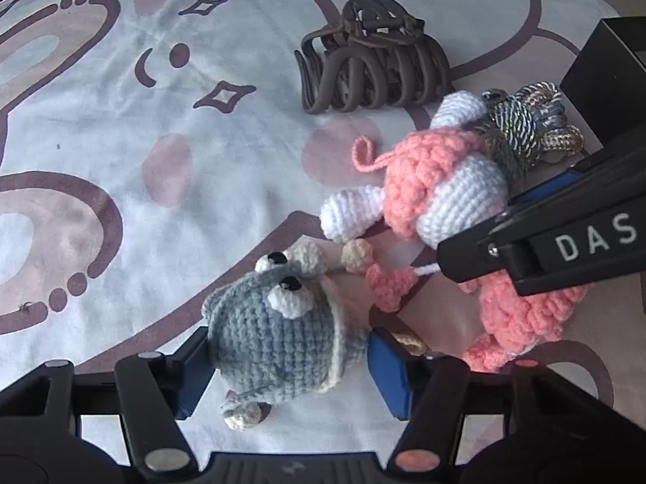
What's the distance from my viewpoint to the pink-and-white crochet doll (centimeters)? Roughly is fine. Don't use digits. sixteen centimetres
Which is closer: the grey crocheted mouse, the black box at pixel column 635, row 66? the grey crocheted mouse
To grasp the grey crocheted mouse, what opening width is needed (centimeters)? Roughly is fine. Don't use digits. five centimetres
